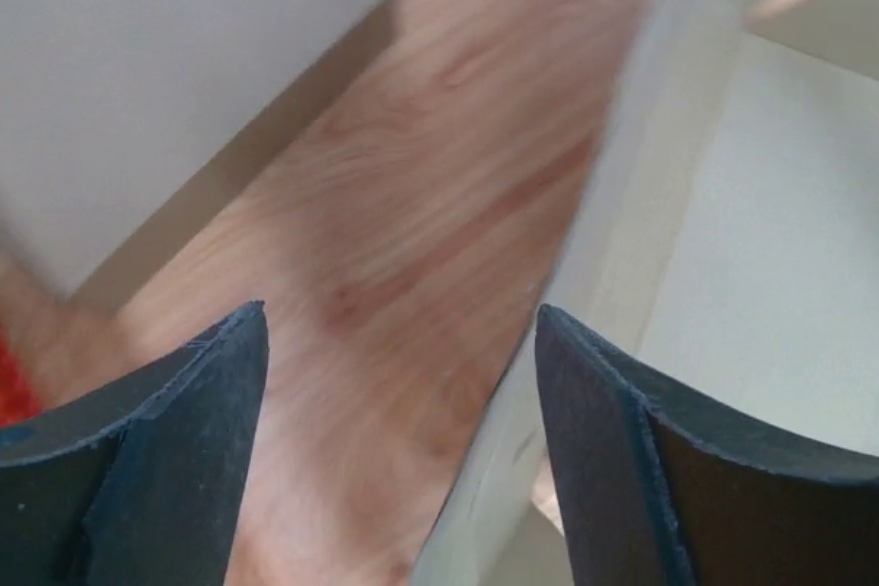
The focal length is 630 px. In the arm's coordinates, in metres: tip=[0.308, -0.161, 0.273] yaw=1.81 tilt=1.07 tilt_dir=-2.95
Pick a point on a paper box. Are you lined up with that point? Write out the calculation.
Paper box: at (787, 257)
Going straight down, the gripper lands at: (366, 340)
Error right in the picture ≈ 0.296 m
Error up in the picture ≈ 0.062 m
Picture right, in the arm's axes = (cos(yaw), sin(yaw)) = (cos(1.81), sin(1.81)) = (-0.237, 0.972)
Picture up, in the arm's axes = (-sin(yaw), cos(yaw)) = (-0.972, -0.237)
Move = error right × picture right + error up × picture up = 0.296 × (-0.237, 0.972) + 0.062 × (-0.972, -0.237) = (-0.130, 0.273) m
Target = tip + move = (0.308, -0.161) + (-0.130, 0.273) = (0.178, 0.112) m
Length of the move = √((-0.130)² + 0.273²) = 0.302 m
Lined up (within 0.02 m)? 0.302 ≥ 0.02, so no
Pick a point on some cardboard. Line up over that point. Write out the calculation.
Cardboard: at (92, 72)
Going straight down, the gripper lands at: (366, 340)
Error right in the picture ≈ -0.157 m
Error up in the picture ≈ 0.142 m
Picture right, in the arm's axes = (cos(yaw), sin(yaw)) = (cos(1.81), sin(1.81)) = (-0.237, 0.972)
Picture up, in the arm's axes = (-sin(yaw), cos(yaw)) = (-0.972, -0.237)
Move = error right × picture right + error up × picture up = -0.157 × (-0.237, 0.972) + 0.142 × (-0.972, -0.237) = (-0.101, -0.186) m
Target = tip + move = (0.308, -0.161) + (-0.101, -0.186) = (0.207, -0.347) m
Length of the move = √((-0.101)² + (-0.186)²) = 0.212 m
Lined up to begin with (within 0.02 m)? 0.212 ≥ 0.02, so no
